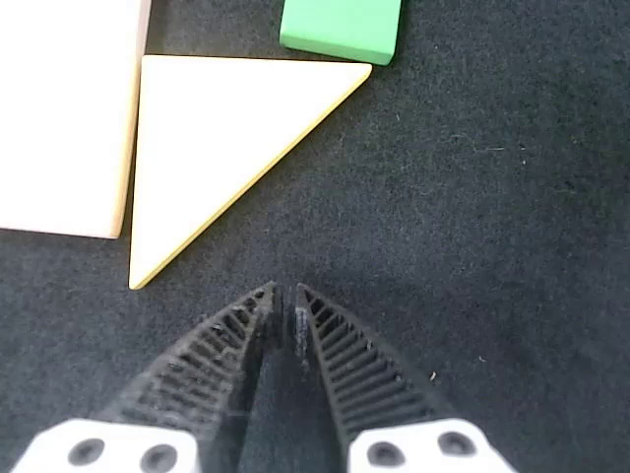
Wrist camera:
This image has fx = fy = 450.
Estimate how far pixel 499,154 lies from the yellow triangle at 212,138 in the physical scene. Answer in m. 0.085
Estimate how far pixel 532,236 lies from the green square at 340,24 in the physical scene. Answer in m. 0.085
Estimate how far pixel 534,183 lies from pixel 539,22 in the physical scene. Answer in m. 0.054
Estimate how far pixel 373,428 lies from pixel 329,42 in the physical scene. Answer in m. 0.106
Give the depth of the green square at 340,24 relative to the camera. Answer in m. 0.134
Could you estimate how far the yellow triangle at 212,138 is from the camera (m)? 0.126
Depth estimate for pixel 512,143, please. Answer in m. 0.134
